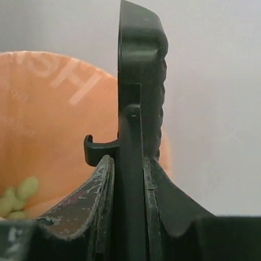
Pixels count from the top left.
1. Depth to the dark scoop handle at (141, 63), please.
164 mm.
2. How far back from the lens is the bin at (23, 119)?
397 mm.
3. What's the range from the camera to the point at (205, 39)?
398 mm.
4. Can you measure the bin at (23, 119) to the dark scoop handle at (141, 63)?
273 mm.
